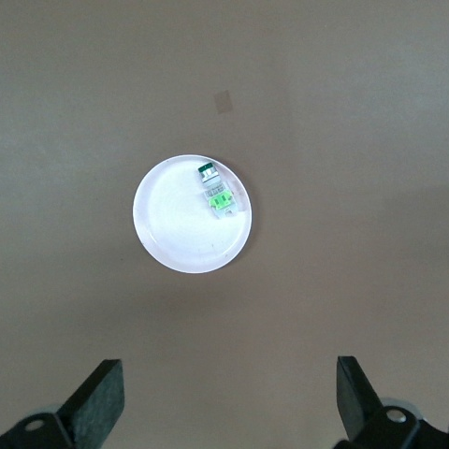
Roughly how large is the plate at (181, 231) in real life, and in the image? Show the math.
Real span ~ 18.4 cm
Edge pixels: (133, 213), (251, 213)
Apparent span = 251 - 133 = 118 px
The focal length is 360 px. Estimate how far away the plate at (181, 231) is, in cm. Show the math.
Distance = focal length * real span / apparent span = 360 * 18.4 / 118 = 56.1 cm
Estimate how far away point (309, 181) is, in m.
0.557
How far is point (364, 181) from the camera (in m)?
0.552
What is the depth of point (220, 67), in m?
0.533
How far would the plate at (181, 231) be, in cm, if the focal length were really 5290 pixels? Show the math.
Distance = focal length * real span / apparent span = 5290 * 18.4 / 118 = 824.9 cm
